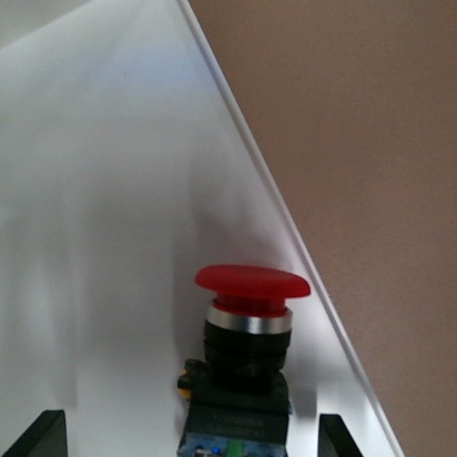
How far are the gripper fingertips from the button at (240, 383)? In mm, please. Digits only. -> 31
